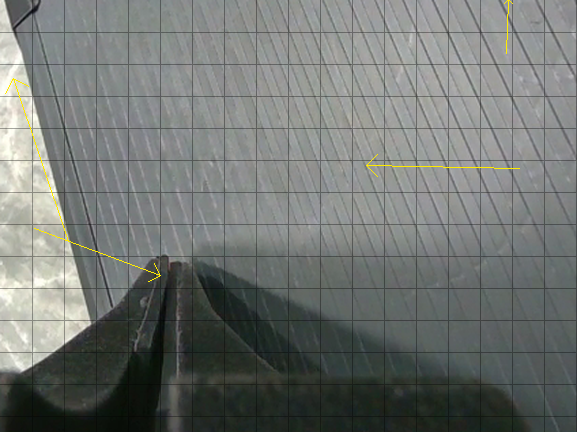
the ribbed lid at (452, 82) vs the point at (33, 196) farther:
the point at (33, 196)
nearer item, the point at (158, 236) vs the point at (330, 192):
the point at (330, 192)
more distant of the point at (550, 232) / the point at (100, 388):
the point at (550, 232)
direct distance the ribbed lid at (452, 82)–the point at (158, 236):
0.081 m
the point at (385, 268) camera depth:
0.121 m
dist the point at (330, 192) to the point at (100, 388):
0.072 m
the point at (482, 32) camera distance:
0.112 m
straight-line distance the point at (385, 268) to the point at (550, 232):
0.030 m
